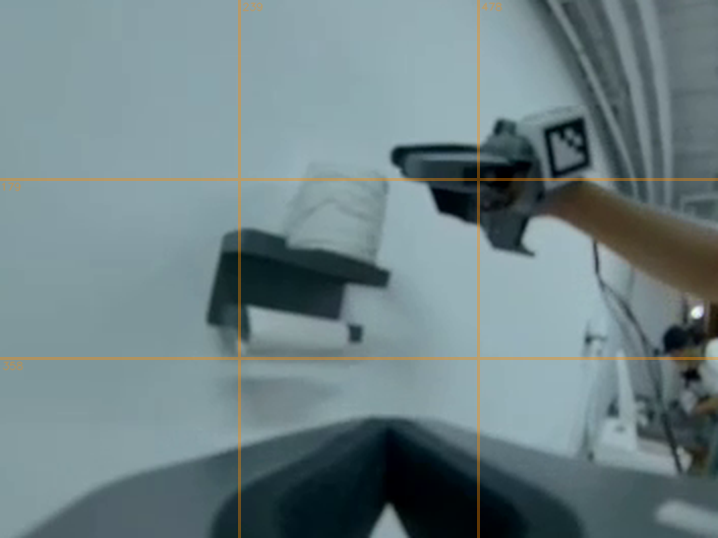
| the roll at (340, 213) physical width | 10.1 cm |
